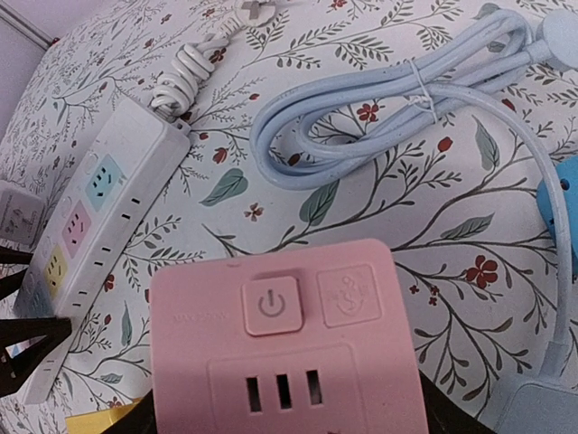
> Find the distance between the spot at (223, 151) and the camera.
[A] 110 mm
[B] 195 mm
B
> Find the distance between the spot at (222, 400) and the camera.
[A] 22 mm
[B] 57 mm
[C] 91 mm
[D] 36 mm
B
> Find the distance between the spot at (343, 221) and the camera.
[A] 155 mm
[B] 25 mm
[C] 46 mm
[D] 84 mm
A
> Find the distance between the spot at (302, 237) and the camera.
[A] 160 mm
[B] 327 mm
A
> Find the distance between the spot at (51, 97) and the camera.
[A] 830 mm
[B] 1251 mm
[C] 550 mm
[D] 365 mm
D
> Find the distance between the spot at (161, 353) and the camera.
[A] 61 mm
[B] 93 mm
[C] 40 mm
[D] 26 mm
A
